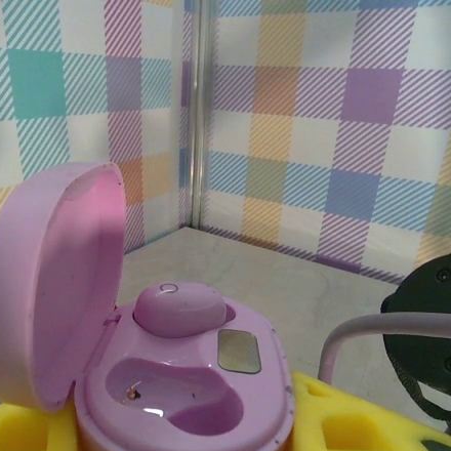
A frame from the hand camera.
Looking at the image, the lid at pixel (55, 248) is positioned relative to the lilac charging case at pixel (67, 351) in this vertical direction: up.
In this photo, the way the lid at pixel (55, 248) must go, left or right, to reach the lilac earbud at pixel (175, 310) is right.
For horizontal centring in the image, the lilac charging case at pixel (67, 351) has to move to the right.
